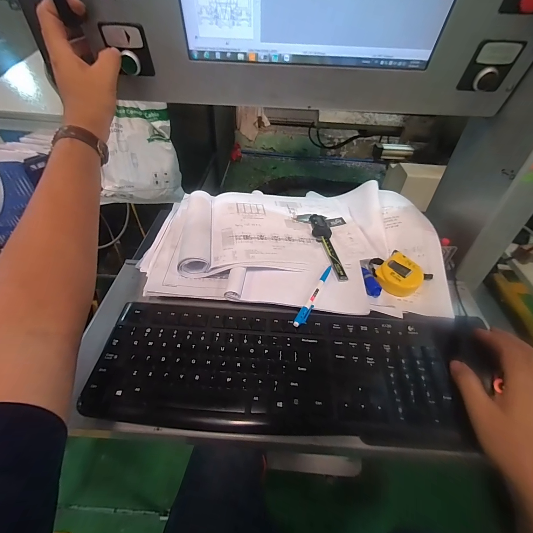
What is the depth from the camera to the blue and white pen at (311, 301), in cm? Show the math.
Edges: (331, 266), (295, 327)
Physical size parallel to the image plane: about 10.5 cm
Size in pixels = sqrt((331 - 295)^2 + (327 - 266)^2) = 71 px
Focal length: about 270 px
Distance = focal length * physical size / size in pixels = 270 * 10.5 / 71 = 39.9 cm
